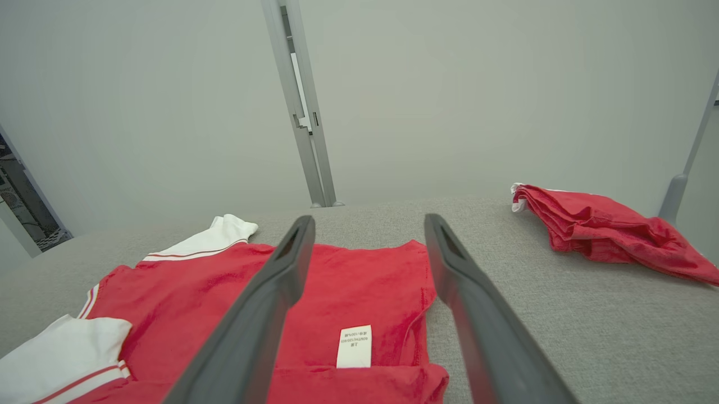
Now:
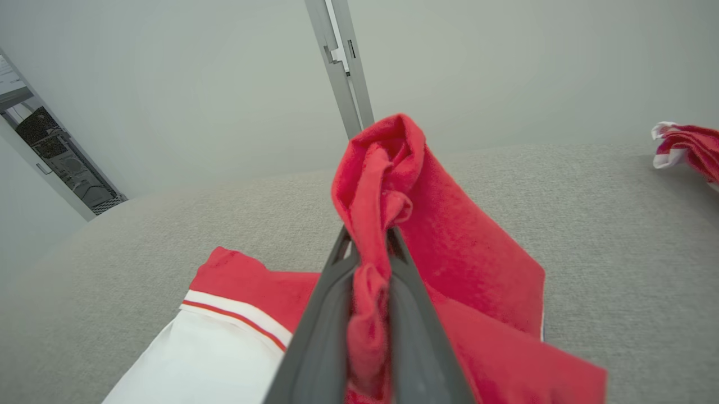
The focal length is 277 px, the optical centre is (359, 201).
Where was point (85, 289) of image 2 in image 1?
[61, 302]
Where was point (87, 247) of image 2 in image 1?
[55, 270]
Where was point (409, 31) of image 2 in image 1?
[360, 110]
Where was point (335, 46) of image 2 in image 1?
[302, 115]
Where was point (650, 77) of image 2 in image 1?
[532, 154]
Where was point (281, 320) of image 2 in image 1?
hidden
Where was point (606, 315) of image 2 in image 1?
hidden
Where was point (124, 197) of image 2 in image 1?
[70, 234]
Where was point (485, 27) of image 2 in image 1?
[415, 113]
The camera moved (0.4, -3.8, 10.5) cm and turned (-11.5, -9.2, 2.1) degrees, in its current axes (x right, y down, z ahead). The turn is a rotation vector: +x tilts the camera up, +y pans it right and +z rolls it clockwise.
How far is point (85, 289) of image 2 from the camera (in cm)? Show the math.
Same point in image 1: (61, 302)
Lens distortion: too large to triangulate
Depth ≈ 32.6 cm
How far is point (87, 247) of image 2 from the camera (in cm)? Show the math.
Same point in image 1: (55, 270)
Lens distortion: too large to triangulate
Depth ≈ 42.5 cm
